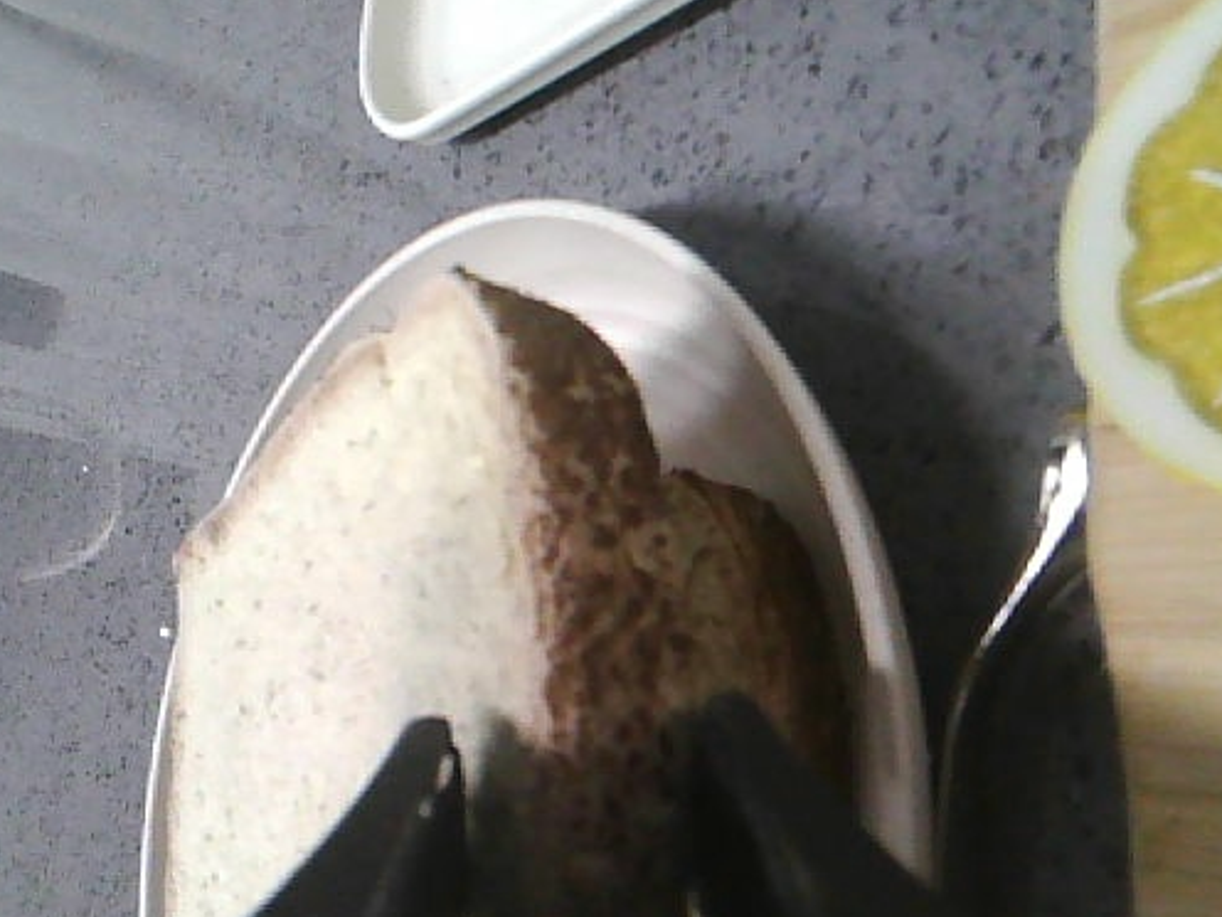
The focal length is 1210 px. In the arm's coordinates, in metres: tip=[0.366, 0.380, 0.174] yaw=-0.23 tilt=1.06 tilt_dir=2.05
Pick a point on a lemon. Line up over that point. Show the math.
Lemon: pixel (1210, 228)
Where the gripper would land: (899, 823)
Error right in the picture ≈ 0.053 m
Error up in the picture ≈ 0.050 m
Picture right, in the arm's axes = (cos(yaw), sin(yaw)) = (cos(-0.23), sin(-0.23)) = (0.974, -0.228)
Picture up, in the arm's axes = (-sin(yaw), cos(yaw)) = (0.228, 0.974)
Move = error right · picture right + error up · picture up = 0.053 · (0.974, -0.228) + 0.050 · (0.228, 0.974) = (0.063, 0.037) m
Target = tip + move = (0.366, 0.380) + (0.063, 0.037) = (0.429, 0.417) m
Distance to move = √(0.063² + 0.037²) = 0.073 m
Lined up before moving (within 0.02 m)? 0.073 ≥ 0.02, so no
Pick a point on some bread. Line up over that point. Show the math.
Bread: pixel (461, 541)
Where the gripper would land: (899, 823)
Error right in the picture ≈ -0.002 m
Error up in the picture ≈ 0.024 m
Picture right, in the arm's axes = (cos(yaw), sin(yaw)) = (cos(-0.23), sin(-0.23)) = (0.974, -0.228)
Picture up, in the arm's axes = (-sin(yaw), cos(yaw)) = (0.228, 0.974)
Move = error right · picture right + error up · picture up = -0.002 · (0.974, -0.228) + 0.024 · (0.228, 0.974) = (0.004, 0.024) m
Target = tip + move = (0.366, 0.380) + (0.004, 0.024) = (0.370, 0.404) m
Distance to move = √(0.004² + 0.024²) = 0.024 m
Lined up before moving (within 0.02 m)? 0.024 ≥ 0.02, so no
